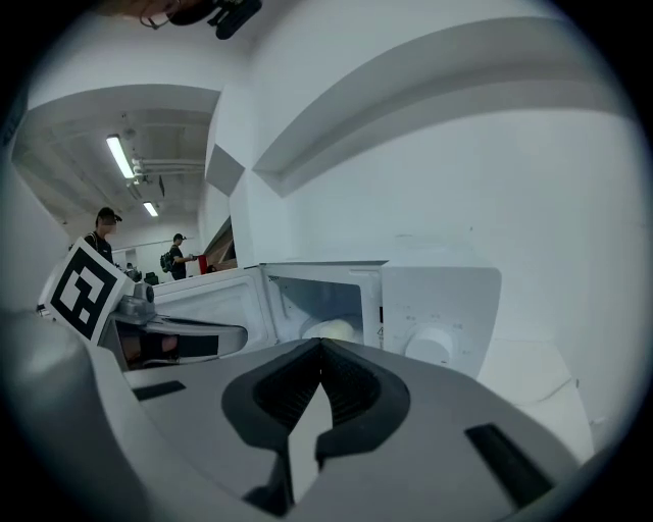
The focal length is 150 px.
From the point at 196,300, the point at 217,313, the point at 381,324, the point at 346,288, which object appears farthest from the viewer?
the point at 346,288

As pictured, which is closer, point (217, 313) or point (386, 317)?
point (386, 317)

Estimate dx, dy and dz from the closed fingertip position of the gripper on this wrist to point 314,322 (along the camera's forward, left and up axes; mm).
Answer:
(329, 24, -131)

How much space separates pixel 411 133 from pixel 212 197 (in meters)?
2.227

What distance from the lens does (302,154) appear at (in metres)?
0.620

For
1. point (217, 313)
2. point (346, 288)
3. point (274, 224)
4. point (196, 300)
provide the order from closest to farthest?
point (196, 300) < point (217, 313) < point (346, 288) < point (274, 224)

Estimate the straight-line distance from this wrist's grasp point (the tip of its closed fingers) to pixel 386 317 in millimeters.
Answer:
70

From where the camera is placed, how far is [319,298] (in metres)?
0.538

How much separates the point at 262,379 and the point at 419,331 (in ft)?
0.396

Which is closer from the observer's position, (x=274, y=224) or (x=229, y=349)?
(x=229, y=349)

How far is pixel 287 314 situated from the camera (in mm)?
434

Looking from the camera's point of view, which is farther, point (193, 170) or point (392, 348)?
point (193, 170)

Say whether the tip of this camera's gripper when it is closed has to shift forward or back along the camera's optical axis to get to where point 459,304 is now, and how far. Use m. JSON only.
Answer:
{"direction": "back", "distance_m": 0.019}

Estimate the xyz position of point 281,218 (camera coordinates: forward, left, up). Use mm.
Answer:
(774, 230, 219)

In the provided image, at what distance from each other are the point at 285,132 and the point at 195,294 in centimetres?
58.5

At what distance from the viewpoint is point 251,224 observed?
670mm

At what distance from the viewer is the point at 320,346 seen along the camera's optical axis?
0.095 m

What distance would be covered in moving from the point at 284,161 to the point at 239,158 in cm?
22.6

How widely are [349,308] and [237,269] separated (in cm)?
37.3

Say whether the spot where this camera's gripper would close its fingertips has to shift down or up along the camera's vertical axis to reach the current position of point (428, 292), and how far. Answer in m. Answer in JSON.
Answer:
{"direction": "up", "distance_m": 0.029}

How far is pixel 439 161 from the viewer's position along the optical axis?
0.959ft

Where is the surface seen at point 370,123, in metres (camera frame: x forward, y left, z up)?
(0.386, -0.146, 0.438)

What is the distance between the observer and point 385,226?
0.432 meters

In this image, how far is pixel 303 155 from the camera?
24.27 inches

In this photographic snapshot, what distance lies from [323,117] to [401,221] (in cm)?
43.2

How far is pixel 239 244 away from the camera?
84.7 cm

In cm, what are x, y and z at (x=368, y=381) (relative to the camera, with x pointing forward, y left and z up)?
(5.8, -2.0, -5.5)
